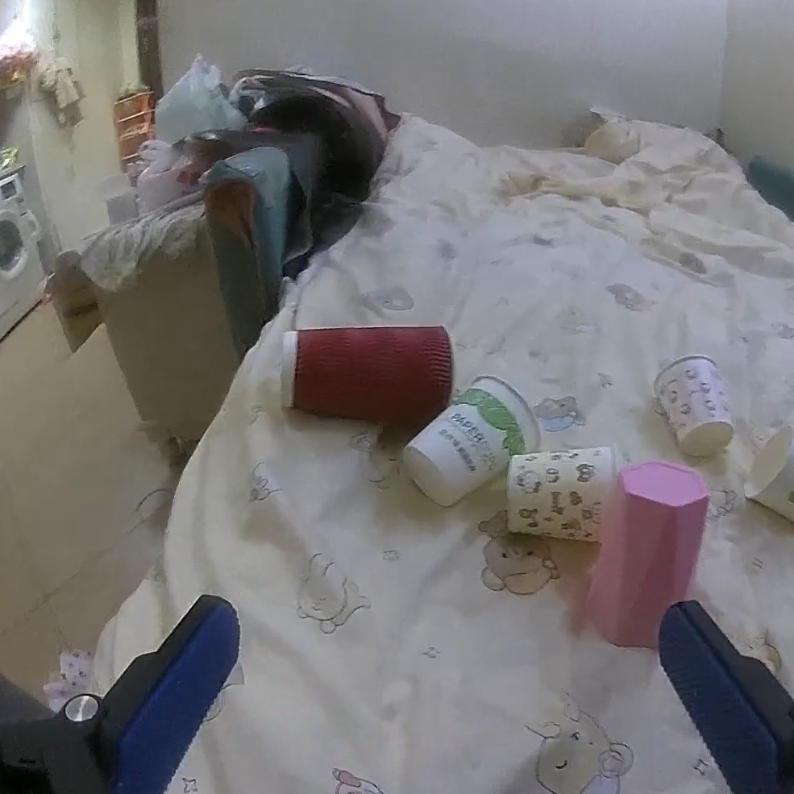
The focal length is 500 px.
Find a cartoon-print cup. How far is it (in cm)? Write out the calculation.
Position in the image: (562, 492)
Opposite edges: (562, 451), (562, 539)
Apparent span = 539 − 451 = 88 px
Real span ≈ 5.8 cm
Distance = focal length × real span ÷ apparent span = 500 × 5.8 ÷ 88 = 33.0 cm
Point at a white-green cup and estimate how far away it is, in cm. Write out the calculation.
Position in the image: (473, 451)
Opposite edges: (421, 489), (523, 399)
Apparent span = √((523 − 421)² + (489 − 399)²) = 136 px
Real span ≈ 9.6 cm
Distance = focal length × real span ÷ apparent span = 500 × 9.6 ÷ 136 = 35.3 cm
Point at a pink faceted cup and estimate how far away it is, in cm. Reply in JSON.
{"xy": [646, 556], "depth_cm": 24.1}
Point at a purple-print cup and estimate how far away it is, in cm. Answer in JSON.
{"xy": [695, 403], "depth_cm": 38.9}
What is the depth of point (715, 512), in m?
0.36
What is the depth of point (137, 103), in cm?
231.4
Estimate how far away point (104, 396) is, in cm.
130.1
